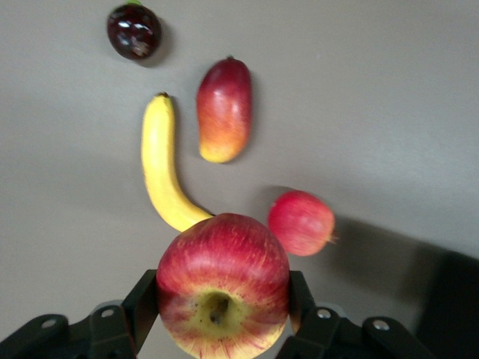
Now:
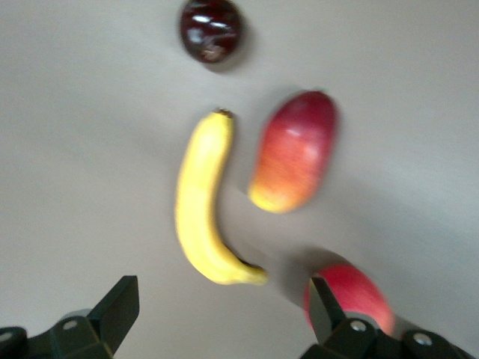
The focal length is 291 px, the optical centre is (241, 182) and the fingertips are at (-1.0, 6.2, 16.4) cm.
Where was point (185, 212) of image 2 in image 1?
[154, 184]
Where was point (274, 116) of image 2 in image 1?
[200, 85]
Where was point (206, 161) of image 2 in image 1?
[157, 135]
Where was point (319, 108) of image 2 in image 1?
[232, 69]
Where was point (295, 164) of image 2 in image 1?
[226, 116]
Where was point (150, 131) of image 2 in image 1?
[108, 128]
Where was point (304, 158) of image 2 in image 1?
[231, 110]
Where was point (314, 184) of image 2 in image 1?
[246, 128]
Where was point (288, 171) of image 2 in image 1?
[222, 123]
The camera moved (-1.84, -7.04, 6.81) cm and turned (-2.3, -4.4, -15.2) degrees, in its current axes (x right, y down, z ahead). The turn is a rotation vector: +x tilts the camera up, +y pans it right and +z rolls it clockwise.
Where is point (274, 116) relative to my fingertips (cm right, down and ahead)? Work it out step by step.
Same point in image 1: (200, 85)
Lens distortion: small
Corrected for the turn = (200, 85) rotated by (2.3, 4.4, 15.2) degrees = (251, 68)
Parallax in y = 68 - 116 = -48 px
Pixels from centre = 68 - 182 = -114 px
Depth = (focal length * move down - pixels from centre * move ahead) / parallax = (291 * (-7.04) - (-114) * 6.81) / (-48) = (-2048.64 - (-776.34)) / (-48) = -1272.3 / (-48) = 26.5 cm
Right of the camera = (x - centre x) * depth / focal length = (274 - 241) * 26.5 / 291 = 3.0 cm
Down from the camera = (y - centre y) * depth / focal length = (116 - 182) * 26.5 / 291 = -6.0 cm
From the fingertips = (right, down, depth) - fingertips = (3.0, -6.0, 26.5) - (-1.0, 6.2, 16.4) = (4.0, -12.2, 10.1) cm
Between the fingers? no
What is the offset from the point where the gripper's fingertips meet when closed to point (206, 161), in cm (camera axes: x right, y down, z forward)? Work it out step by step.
Same point in image 1: (157, 135)
Lens distortion: small
Corrected for the turn = (157, 135) rotated by (2.3, 4.4, 15.2) degrees = (196, 107)
Parallax in y = 107 - 161 = -54 px
Pixels from centre = 107 - 182 = -75 px
Depth = (focal length * move down - pixels from centre * move ahead) / parallax = (291 * (-7.04) - (-75) * 6.81) / (-54) = (-2048.64 - (-510.75)) / (-54) = -1537.89 / (-54) = 28.5 cm
Right of the camera = (x - centre x) * depth / focal length = (206 - 241) * 28.5 / 291 = -3.4 cm
Down from the camera = (y - centre y) * depth / focal length = (161 - 182) * 28.5 / 291 = -2.1 cm
From the fingertips = (right, down, depth) - fingertips = (-3.4, -2.1, 28.5) - (-1.0, 6.2, 16.4) = (-2.4, -8.3, 12.1) cm
Between the fingers? no
